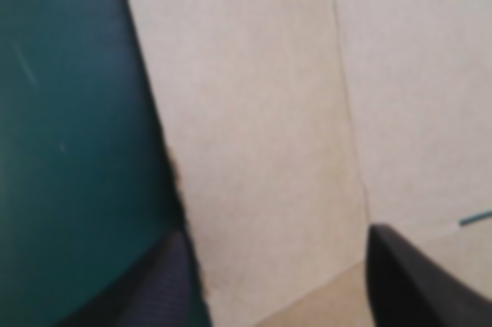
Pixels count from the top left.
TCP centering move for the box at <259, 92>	Left: 7 mm, then up: 24 mm
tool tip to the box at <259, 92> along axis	101 mm
